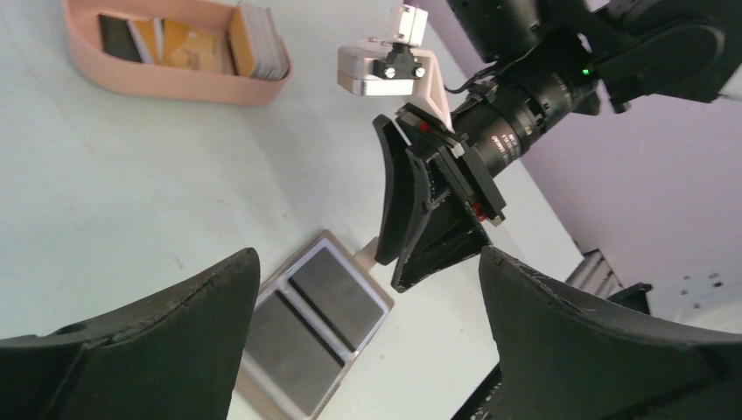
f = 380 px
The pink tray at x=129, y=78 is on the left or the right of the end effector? For the pink tray at x=129, y=78, it's left.
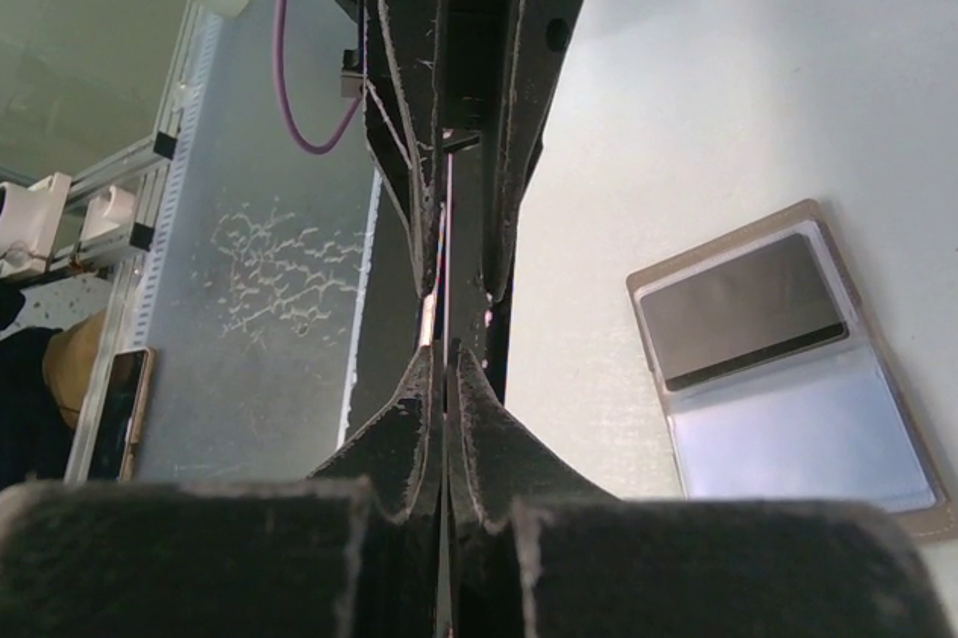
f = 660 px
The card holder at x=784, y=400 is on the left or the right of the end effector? For the card holder at x=784, y=400, it's right.
